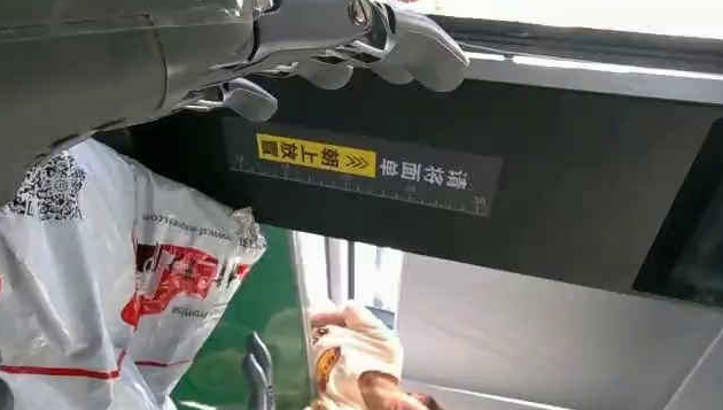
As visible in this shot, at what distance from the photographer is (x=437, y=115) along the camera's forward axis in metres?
0.313

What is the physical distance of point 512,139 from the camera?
12.15 inches

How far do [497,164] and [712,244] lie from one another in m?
0.142

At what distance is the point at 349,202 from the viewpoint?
0.364 metres

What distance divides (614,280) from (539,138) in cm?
12.2

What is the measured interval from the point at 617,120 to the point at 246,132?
0.240 m

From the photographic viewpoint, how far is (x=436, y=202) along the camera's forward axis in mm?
346

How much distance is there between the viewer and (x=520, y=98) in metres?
0.294

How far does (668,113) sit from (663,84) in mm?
23

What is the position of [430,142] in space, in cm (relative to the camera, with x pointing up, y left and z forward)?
(4.0, -4.5, 32.4)

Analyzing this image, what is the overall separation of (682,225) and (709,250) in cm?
2.7

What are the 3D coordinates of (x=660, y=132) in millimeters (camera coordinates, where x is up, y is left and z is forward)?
(40, -168, 283)

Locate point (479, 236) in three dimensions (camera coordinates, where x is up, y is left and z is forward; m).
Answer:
(-0.022, -0.083, 0.352)

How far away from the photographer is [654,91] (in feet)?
0.922

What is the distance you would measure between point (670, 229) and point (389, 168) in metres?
0.182

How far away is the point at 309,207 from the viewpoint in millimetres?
376

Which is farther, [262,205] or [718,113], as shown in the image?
[262,205]

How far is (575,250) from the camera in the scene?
339 mm

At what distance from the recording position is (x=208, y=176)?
388 millimetres
